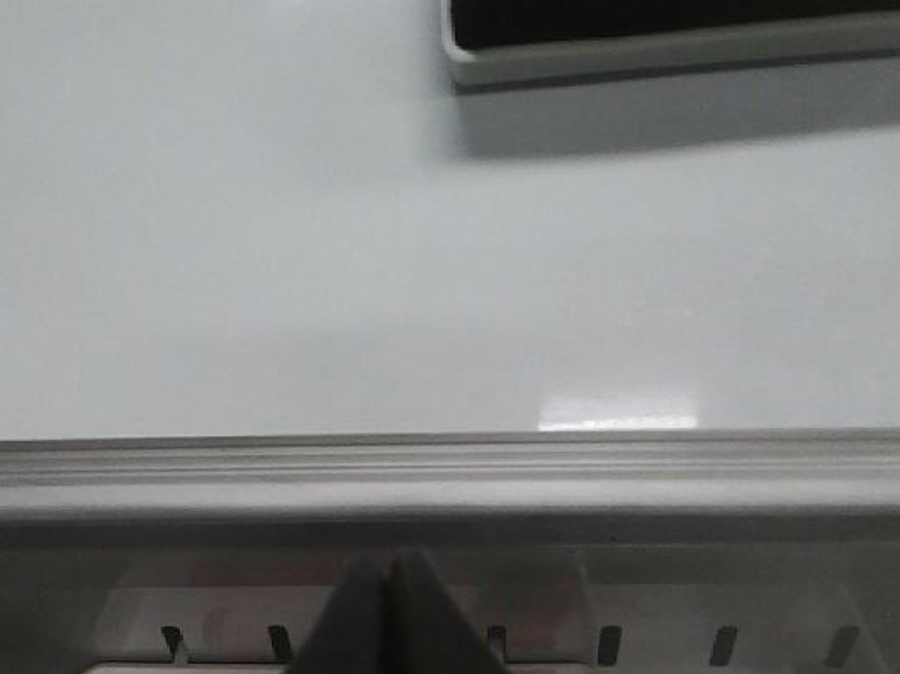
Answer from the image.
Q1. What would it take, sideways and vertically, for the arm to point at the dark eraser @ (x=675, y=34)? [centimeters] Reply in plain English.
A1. Slide 6.5 cm right and 8.0 cm up.

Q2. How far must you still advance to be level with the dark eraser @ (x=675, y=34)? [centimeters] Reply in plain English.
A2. The dark eraser @ (x=675, y=34): 10.8 cm.

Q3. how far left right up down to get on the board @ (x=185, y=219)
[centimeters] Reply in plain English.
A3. Shift it 5.3 cm left and 3.7 cm up.

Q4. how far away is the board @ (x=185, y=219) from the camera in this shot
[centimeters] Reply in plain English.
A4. I'd estimate 21.5 cm.

